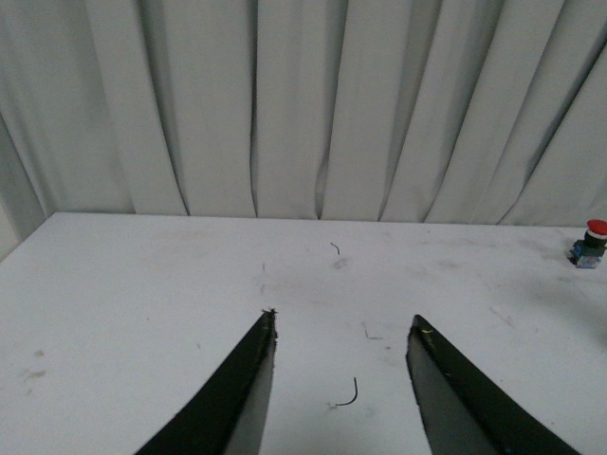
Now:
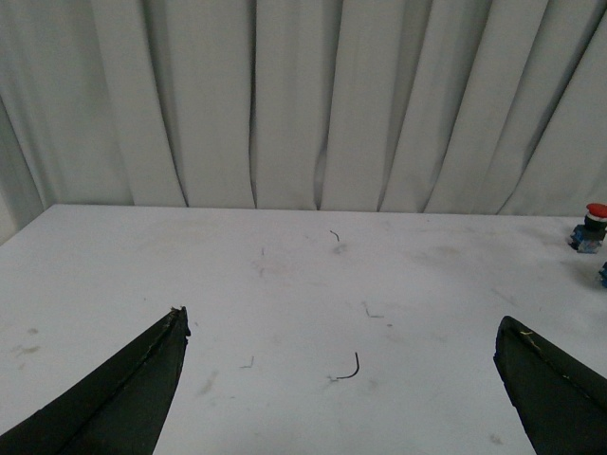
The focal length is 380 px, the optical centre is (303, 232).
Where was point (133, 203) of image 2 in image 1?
[134, 211]
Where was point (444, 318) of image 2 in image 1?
hidden
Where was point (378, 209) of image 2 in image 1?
[379, 219]
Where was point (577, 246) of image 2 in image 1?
[576, 261]
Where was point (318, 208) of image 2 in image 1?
[318, 217]
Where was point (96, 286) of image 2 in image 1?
[99, 304]
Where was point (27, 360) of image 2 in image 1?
[35, 385]
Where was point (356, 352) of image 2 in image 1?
[354, 377]
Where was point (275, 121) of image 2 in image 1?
[276, 135]
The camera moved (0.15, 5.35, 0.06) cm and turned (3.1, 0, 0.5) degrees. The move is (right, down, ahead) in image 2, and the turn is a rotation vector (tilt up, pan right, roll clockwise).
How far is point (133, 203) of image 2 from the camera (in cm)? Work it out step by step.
Same point in image 1: (134, 211)
Lens distortion: small
With the camera's turn undone = (134, 211) rotated by (-3.1, 0, -0.5) degrees = (134, 233)
Disparity in y = 233 − 203 = 30 px
Pixels from centre = 233 − 232 = 1 px
Depth = (focal length × move down − pixels from centre × move ahead) / disparity = (380 × 5.35 − 1 × 0.06) / 30 = (2033 − 0.06) / 30 = 2032.94 / 30 = 67.8 cm
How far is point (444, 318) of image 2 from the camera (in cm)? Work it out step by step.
Same point in image 1: hidden, so can't triangulate
Depth by eye ≈ 46.6 cm
